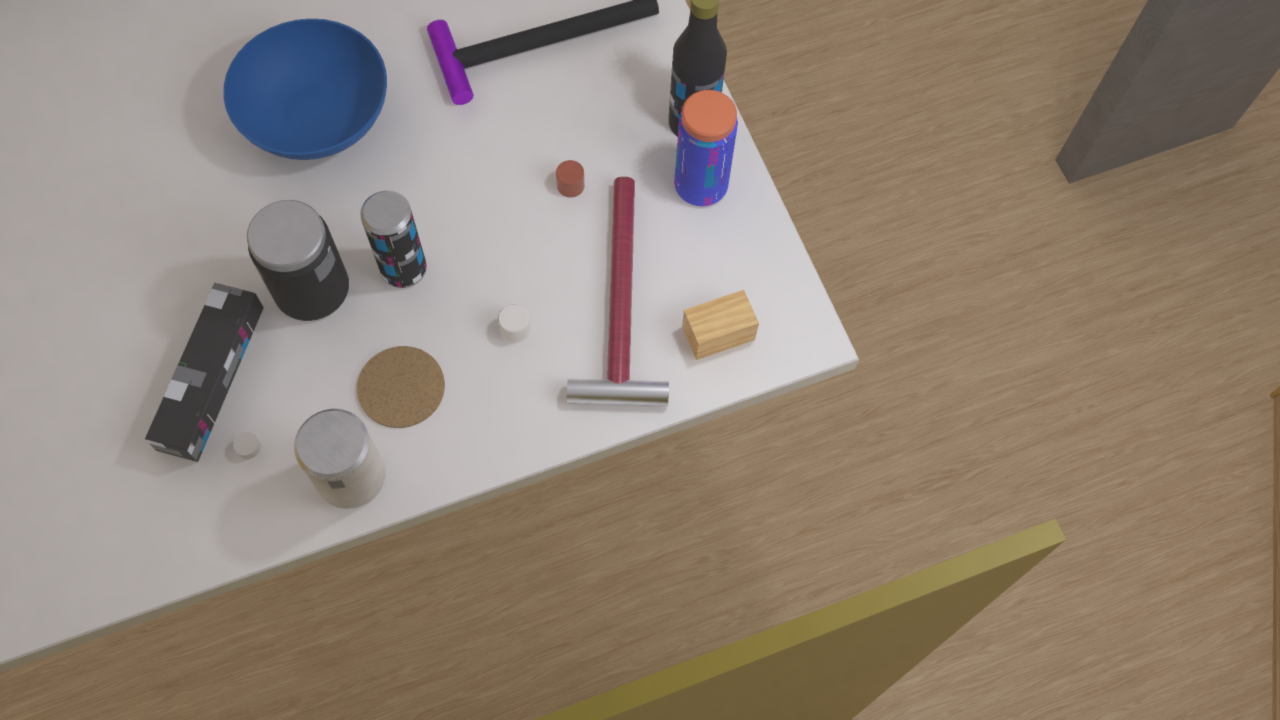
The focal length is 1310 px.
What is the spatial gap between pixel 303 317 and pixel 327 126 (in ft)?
0.840

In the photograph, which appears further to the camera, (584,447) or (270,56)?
(270,56)

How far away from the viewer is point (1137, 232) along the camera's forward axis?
8.390 feet

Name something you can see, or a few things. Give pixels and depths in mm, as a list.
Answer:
- cap (247,445): 1398 mm
- block (720,324): 1428 mm

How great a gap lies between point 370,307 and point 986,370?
1.350m

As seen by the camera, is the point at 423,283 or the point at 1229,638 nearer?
the point at 423,283

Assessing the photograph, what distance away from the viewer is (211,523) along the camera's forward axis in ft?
4.519

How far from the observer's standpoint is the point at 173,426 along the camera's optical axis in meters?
1.377

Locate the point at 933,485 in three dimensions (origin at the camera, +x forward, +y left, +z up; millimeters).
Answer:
(2348, -525, -224)

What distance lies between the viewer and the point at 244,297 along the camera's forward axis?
1.437m

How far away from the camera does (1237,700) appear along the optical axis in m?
2.210

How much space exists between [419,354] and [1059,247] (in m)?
1.531

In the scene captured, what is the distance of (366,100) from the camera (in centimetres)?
156.9

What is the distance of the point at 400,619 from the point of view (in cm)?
223.8

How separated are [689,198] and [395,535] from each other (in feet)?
3.408

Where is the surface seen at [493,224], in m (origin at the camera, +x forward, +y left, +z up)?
(1.522, 0.170, 0.157)

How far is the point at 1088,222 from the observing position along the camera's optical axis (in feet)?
8.412
